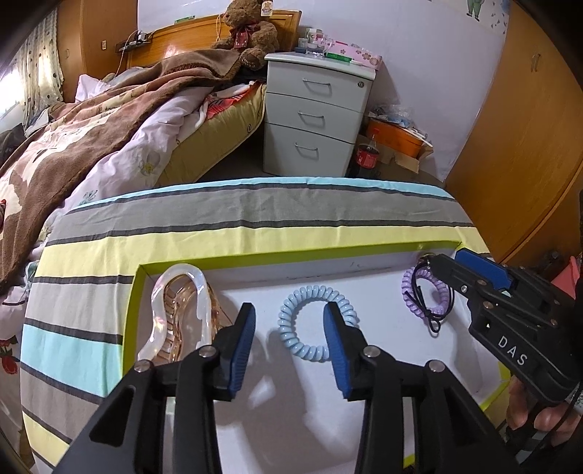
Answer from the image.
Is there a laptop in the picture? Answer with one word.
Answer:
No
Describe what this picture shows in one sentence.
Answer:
A black gripper is held over a white tray with a green rim containing coiled hair ties and a few other items, in a bedroom with a bed, a grey drawer unit and a teddy bear in the background.
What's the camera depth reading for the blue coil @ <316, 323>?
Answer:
The depth is 0.150 meters.
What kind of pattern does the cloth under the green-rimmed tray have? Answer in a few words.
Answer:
Multicolored stripes
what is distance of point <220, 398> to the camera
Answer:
0.065 meters.
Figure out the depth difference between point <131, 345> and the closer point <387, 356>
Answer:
Point <131, 345> is 0.029 meters farther back.
